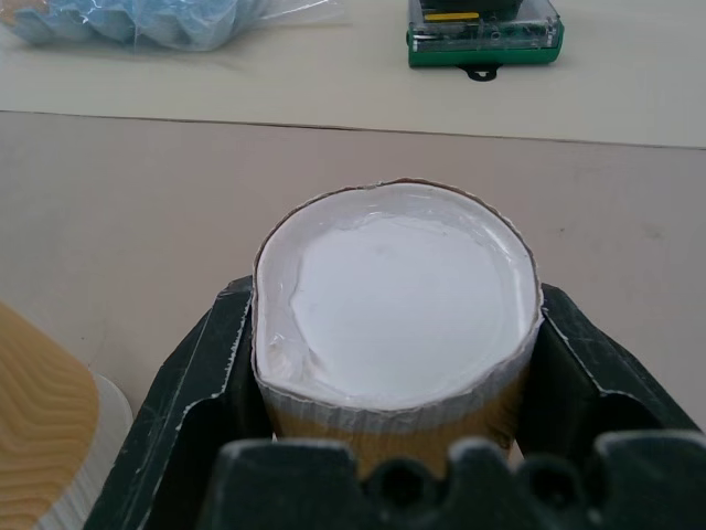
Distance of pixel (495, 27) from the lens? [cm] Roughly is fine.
31 cm.
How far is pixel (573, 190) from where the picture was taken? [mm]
214 mm.
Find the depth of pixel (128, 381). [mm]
153 mm.
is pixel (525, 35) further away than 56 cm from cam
No.
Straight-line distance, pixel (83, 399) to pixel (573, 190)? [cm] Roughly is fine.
22 cm.
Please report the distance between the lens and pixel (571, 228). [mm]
195 mm.
